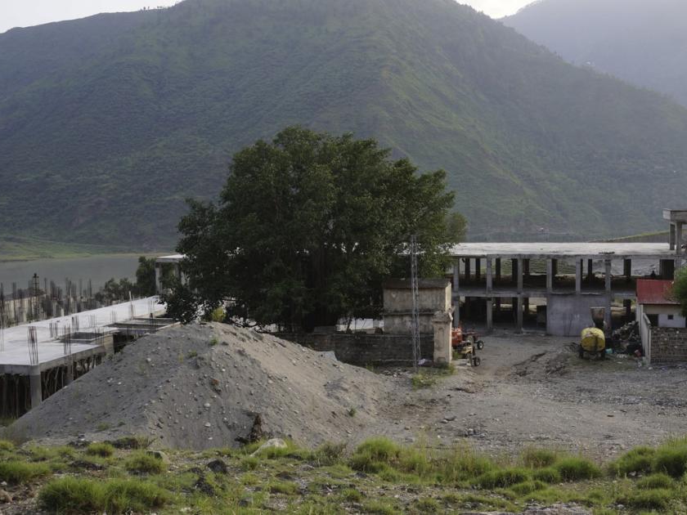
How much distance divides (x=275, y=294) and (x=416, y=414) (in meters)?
9.84

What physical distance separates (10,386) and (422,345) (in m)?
15.2

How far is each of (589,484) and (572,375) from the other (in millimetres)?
15883

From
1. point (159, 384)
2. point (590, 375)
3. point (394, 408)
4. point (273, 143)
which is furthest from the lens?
point (273, 143)

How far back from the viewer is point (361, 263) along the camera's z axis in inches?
1184

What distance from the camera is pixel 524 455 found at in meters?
13.7

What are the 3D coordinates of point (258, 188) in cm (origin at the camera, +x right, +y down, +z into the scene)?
(-353, -287, 3047)

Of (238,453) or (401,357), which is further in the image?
(401,357)

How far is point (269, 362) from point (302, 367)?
5.59 ft

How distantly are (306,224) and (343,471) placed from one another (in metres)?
17.7

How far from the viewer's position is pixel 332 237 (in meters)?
31.1

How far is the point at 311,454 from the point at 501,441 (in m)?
5.83

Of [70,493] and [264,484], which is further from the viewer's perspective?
[264,484]

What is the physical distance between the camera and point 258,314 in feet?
98.3

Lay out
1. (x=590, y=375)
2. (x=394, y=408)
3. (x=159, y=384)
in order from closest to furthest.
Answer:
1. (x=159, y=384)
2. (x=394, y=408)
3. (x=590, y=375)

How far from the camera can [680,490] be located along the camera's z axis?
10882 millimetres

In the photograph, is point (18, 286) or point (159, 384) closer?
point (159, 384)

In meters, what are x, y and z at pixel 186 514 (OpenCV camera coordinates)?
(-2.01, 3.31, 9.53)

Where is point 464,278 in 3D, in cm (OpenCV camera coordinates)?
(791, 137, 4709)

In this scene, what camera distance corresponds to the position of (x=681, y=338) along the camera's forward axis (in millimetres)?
27366

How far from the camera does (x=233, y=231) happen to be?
30.5 metres

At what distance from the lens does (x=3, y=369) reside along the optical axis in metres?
25.4

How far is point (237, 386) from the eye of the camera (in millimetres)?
18984
